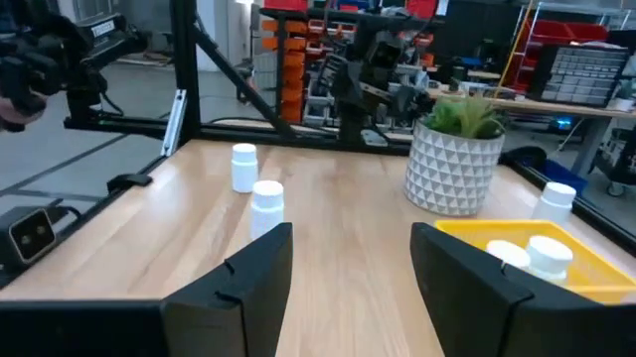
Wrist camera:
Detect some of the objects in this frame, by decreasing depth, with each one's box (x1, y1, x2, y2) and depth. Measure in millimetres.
red plastic bin: [521, 20, 574, 44], 3998 mm
red plastic bin: [566, 23, 608, 43], 3834 mm
blue plastic bin: [543, 160, 588, 196], 2613 mm
orange storage bin: [281, 100, 302, 123], 2575 mm
orange storage bin: [262, 37, 306, 51], 2393 mm
orange storage bin: [284, 52, 305, 68], 2370 mm
orange storage bin: [261, 20, 308, 34], 2223 mm
white plastic bottle: [232, 144, 258, 193], 488 mm
white geometric planter: [404, 122, 505, 216], 473 mm
white plastic bottle: [532, 182, 576, 226], 457 mm
green succulent plant: [422, 96, 505, 139], 455 mm
white plastic bottle: [250, 180, 284, 241], 370 mm
wooden workbench: [0, 141, 636, 357], 333 mm
yellow tray: [436, 220, 636, 304], 328 mm
white plastic bottle: [526, 235, 573, 285], 297 mm

